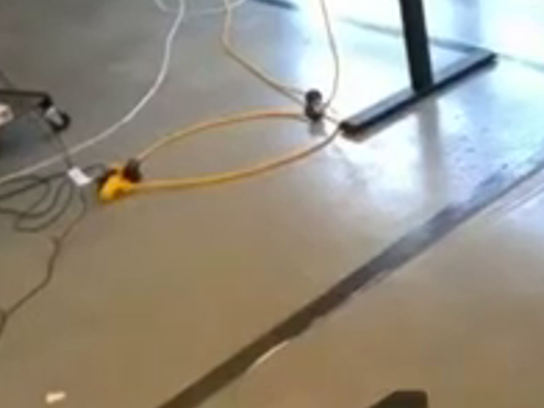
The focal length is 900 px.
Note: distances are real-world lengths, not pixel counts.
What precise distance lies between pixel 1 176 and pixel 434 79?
4.966ft

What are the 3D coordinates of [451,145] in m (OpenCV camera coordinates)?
(0.592, -0.198, 2.978)

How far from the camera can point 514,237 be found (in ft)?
8.012

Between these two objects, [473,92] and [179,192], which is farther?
[473,92]

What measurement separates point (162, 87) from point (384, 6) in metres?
1.090

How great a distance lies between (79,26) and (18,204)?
1.600m

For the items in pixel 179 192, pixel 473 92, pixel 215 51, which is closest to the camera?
pixel 179 192

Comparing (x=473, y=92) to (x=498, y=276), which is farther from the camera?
(x=473, y=92)

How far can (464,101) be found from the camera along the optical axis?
10.658 ft

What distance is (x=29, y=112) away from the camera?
3461 millimetres

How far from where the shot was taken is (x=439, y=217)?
260.2cm

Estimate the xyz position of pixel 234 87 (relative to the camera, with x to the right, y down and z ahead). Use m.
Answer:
(-0.121, -0.443, 3.651)

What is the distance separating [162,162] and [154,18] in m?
1.460

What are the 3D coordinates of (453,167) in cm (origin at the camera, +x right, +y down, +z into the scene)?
(57.5, -11.9, 284.6)

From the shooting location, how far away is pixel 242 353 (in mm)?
2249

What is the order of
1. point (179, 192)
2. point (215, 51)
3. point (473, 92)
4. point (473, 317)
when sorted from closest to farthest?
point (473, 317) < point (179, 192) < point (473, 92) < point (215, 51)

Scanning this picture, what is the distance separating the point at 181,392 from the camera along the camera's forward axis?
2174 millimetres

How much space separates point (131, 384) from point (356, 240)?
73.7 cm

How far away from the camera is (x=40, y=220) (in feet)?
9.905

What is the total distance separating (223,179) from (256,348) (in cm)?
90.5

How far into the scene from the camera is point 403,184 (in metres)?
2.815

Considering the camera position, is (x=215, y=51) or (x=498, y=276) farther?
(x=215, y=51)

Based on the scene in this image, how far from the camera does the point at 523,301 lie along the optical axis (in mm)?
2200
